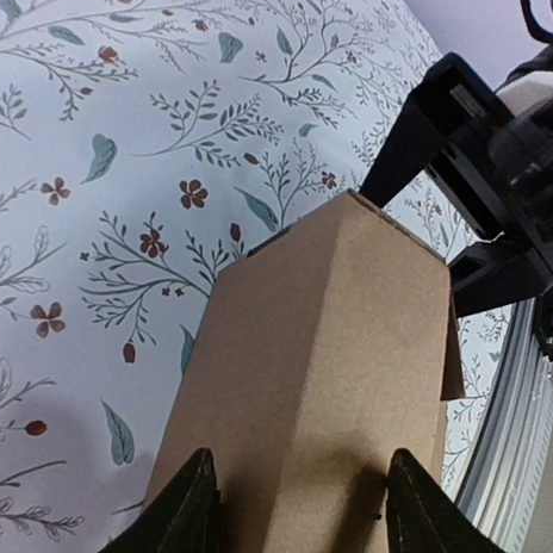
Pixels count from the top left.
**tool tip to the box at (324,365), distance please
No need to be exact.**
3 centimeters.

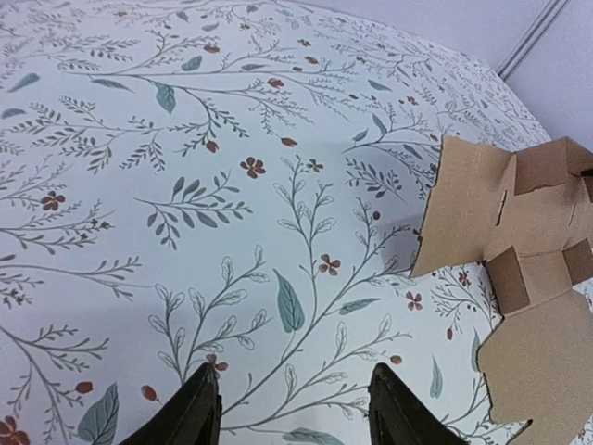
**tool tip to the cardboard at (513,210), distance please
[A] 22 centimeters
[B] 33 centimeters**
A

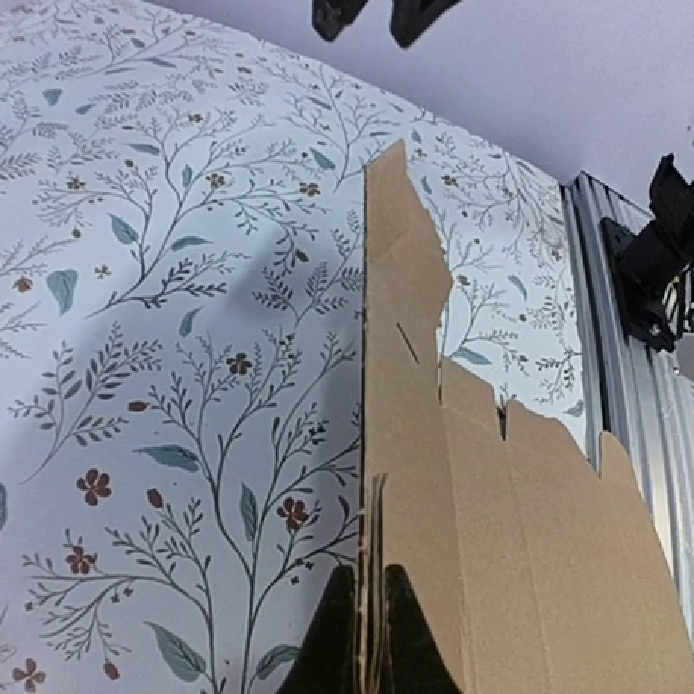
**tool tip to the cardboard at (531,556), distance please
[A] 38 centimeters
[B] 18 centimeters**
B

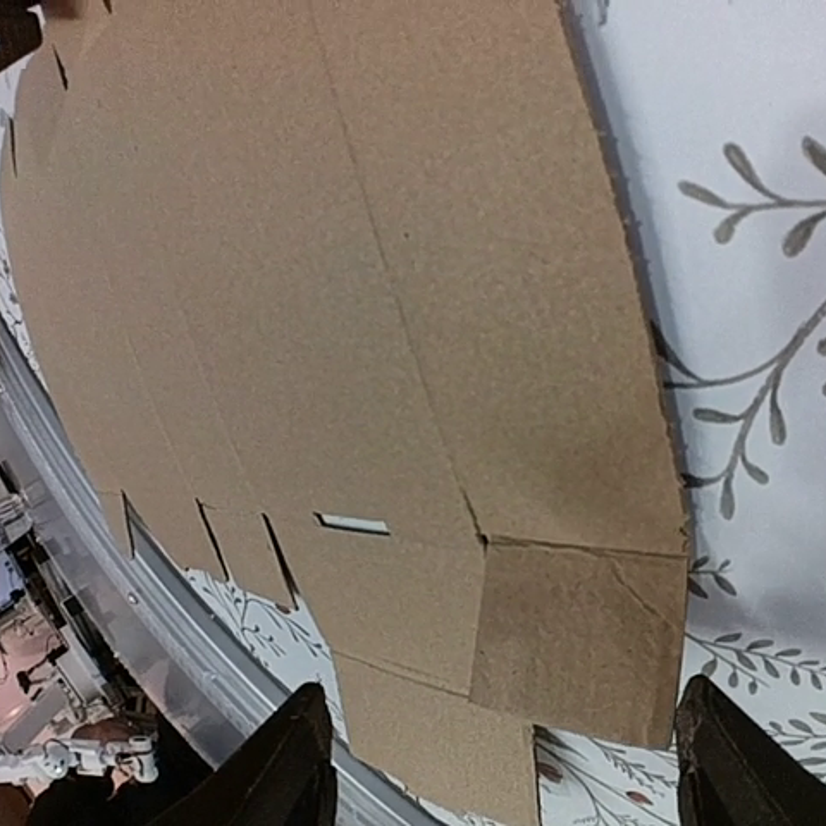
**tool tip to the cardboard at (327,284), distance please
[A] 20 centimeters
[B] 9 centimeters**
B

